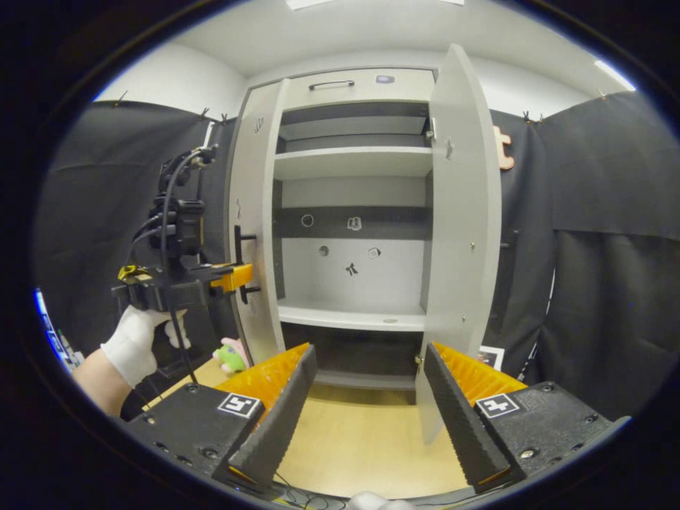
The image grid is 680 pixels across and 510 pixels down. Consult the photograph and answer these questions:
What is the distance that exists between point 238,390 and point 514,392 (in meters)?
0.130

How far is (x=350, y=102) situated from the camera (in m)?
0.422

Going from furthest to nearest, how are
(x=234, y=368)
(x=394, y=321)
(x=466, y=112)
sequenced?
(x=234, y=368)
(x=394, y=321)
(x=466, y=112)

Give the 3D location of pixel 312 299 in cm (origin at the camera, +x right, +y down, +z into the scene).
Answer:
(-10.3, 18.4, 82.1)

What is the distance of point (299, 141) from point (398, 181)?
39.9cm

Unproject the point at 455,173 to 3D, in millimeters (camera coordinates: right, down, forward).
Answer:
(161, -136, 277)

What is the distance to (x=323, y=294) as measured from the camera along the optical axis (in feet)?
2.726

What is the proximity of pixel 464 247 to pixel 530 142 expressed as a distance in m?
1.135

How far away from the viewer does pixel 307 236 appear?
0.808 metres

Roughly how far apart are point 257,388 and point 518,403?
0.122 metres

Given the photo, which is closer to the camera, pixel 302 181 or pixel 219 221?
pixel 302 181

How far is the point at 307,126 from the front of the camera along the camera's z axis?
0.593 metres

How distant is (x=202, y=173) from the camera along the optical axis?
3.190 feet

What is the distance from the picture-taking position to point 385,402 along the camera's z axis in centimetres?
62.3

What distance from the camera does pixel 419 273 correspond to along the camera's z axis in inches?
28.77

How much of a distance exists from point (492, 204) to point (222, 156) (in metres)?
1.183

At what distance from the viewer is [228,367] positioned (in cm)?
66.9

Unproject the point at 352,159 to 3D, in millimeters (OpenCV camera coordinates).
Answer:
(23, -255, 491)

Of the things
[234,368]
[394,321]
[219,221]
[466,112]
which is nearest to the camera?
[466,112]

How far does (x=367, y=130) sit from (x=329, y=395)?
1.028 m

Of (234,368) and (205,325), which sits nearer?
(234,368)

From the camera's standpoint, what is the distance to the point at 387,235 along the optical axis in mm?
741

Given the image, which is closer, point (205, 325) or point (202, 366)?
point (202, 366)
